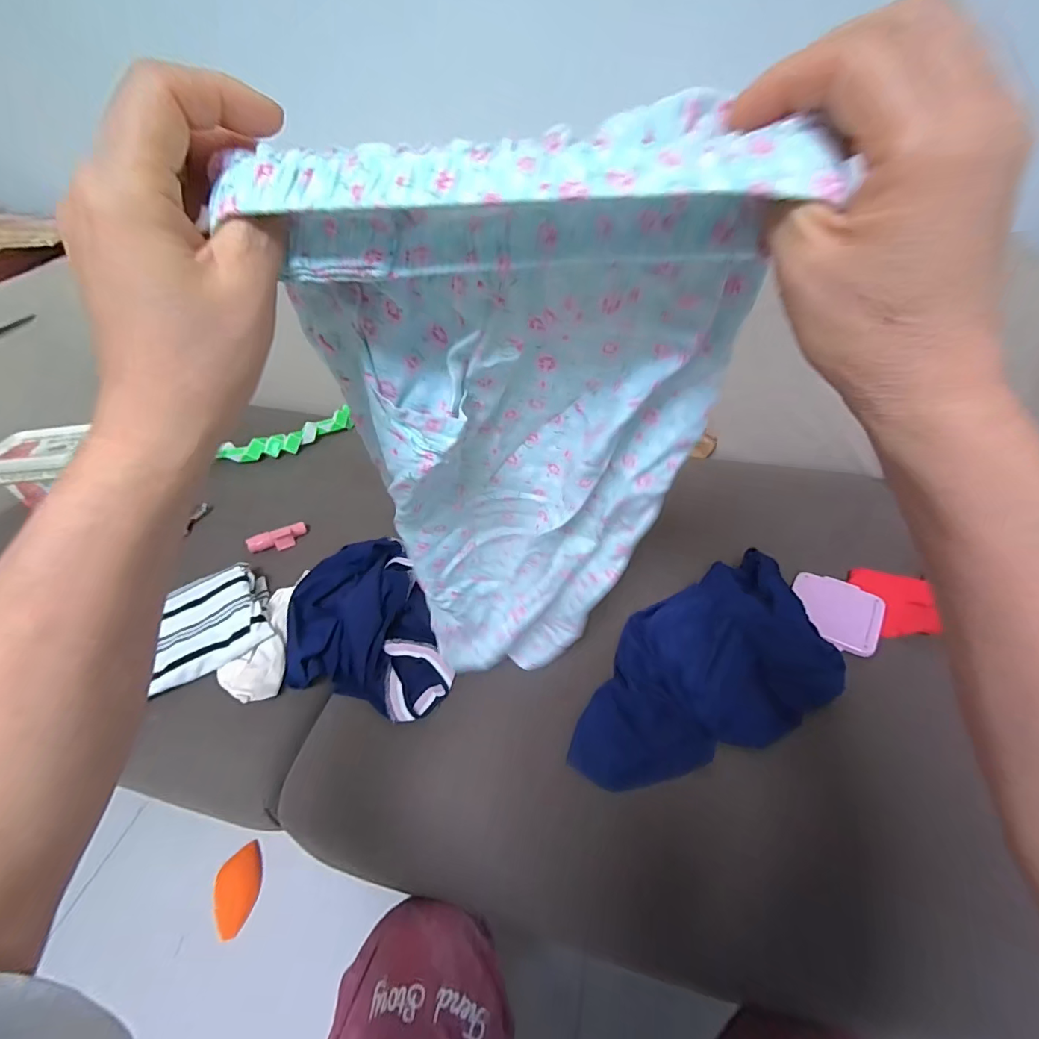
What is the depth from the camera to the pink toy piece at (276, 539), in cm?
75.2
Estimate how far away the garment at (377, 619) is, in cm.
61.7
